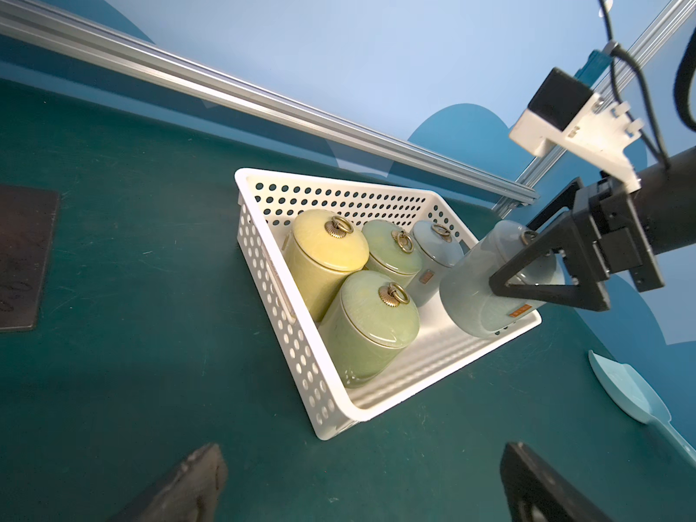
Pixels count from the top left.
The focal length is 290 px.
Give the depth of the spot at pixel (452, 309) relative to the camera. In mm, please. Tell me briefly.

276 millimetres from the camera.

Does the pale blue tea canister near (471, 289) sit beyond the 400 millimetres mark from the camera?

nope

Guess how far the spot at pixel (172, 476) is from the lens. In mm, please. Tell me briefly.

The camera is 78 millimetres from the spot at pixel (172, 476).

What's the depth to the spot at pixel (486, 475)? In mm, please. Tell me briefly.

The camera is 281 millimetres from the spot at pixel (486, 475).

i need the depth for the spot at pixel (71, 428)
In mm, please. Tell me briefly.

That's 187 millimetres.

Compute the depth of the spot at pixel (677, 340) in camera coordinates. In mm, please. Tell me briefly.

Roughly 518 millimetres.

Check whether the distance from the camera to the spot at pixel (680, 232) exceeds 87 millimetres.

yep

